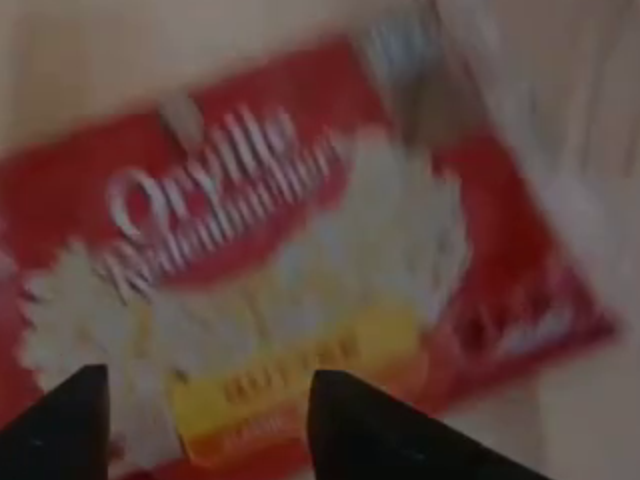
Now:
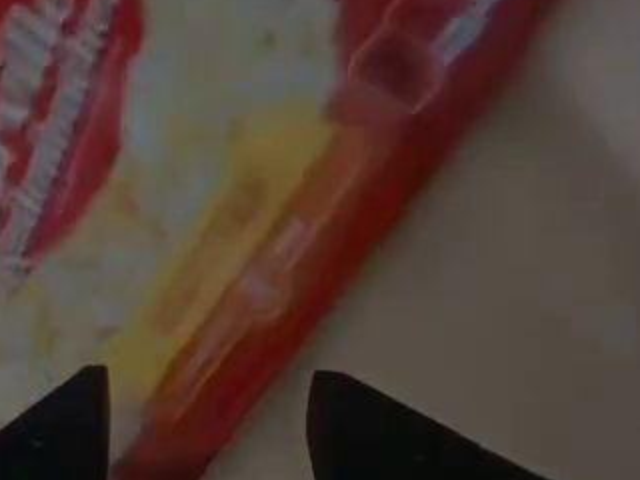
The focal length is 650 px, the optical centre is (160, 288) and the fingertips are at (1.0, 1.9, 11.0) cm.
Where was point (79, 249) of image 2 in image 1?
[196, 306]
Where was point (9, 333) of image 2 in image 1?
[104, 330]
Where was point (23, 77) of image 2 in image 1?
[227, 163]
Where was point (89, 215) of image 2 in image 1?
[217, 288]
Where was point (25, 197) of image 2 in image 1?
[174, 244]
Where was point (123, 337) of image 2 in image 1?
[194, 387]
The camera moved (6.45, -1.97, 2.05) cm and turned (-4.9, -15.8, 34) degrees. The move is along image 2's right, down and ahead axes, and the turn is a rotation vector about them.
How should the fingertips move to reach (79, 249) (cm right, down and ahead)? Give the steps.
In image 1: (196, 306)
Lens distortion: small
Corrected for the turn = (196, 306) rotated by (4.9, 15.8, -34) degrees = (360, 174)
Disparity in x = 360 - 79 = 281 px
Pixels from centre = 360 - 160 = 200 px
Depth = (focal length * move right - pixels from centre * move ahead) / disparity = (650 * 6.45 - 200 * 2.05) / 281 = (4192.5 - 410) / 281 = 3782.5 / 281 = 13.5 cm
Right of the camera = (x - centre x) * depth / focal length = (79 - 160) * 13.5 / 650 = -1.7 cm
Down from the camera = (y - centre y) * depth / focal length = (249 - 288) * 13.5 / 650 = -0.8 cm
Offset = (right, down, depth) - fingertips = (-1.7, -0.8, 13.5) - (1.0, 1.9, 11.0) = (-2.7, -2.7, 2.5) cm
Between the fingers? no
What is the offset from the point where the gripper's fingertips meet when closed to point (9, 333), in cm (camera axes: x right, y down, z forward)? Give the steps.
In image 1: (104, 330)
Lens distortion: small
Corrected for the turn = (104, 330) rotated by (4.9, 15.8, -34) degrees = (292, 249)
Disparity in x = 292 - 9 = 283 px
Pixels from centre = 292 - 160 = 132 px
Depth = (focal length * move right - pixels from centre * move ahead) / disparity = (650 * 6.45 - 132 * 2.05) / 283 = (4192.5 - 270.6) / 283 = 3921.9 / 283 = 13.9 cm
Right of the camera = (x - centre x) * depth / focal length = (9 - 160) * 13.9 / 650 = -3.2 cm
Down from the camera = (y - centre y) * depth / focal length = (333 - 288) * 13.9 / 650 = 1.0 cm
Offset = (right, down, depth) - fingertips = (-3.2, 1.0, 13.9) - (1.0, 1.9, 11.0) = (-4.2, -0.9, 2.9) cm
Between the fingers? no
